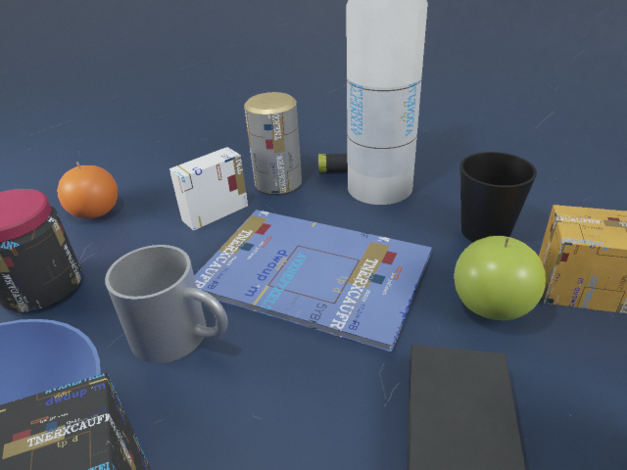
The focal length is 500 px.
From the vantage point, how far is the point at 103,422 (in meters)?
0.23

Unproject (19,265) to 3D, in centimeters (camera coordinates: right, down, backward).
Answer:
(-28.1, 3.0, -47.7)

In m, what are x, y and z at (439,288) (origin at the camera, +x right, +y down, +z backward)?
(0.130, 0.055, -0.515)

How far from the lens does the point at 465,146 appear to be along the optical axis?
76.8 cm

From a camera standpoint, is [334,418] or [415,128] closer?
[334,418]

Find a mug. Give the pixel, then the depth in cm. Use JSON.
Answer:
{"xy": [165, 312], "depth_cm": 42.1}

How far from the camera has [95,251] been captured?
595mm

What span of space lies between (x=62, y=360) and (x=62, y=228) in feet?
0.50

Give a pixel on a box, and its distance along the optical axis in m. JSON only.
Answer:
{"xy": [210, 187], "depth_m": 0.607}

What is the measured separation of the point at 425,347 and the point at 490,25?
3.809 feet

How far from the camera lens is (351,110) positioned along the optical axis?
0.60 m

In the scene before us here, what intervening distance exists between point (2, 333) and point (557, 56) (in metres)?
1.14

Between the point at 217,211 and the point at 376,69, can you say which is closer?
the point at 376,69

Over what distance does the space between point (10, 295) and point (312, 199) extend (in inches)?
14.20

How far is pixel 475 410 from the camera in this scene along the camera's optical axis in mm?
373

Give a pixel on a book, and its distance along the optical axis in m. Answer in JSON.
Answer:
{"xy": [317, 277], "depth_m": 0.523}

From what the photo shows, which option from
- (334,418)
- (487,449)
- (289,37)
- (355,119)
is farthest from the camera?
(289,37)

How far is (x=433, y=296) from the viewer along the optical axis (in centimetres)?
50.6

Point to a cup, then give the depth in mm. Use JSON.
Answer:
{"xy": [490, 200], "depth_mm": 524}

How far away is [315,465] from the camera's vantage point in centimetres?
36.8

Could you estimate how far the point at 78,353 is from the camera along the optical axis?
41.5cm
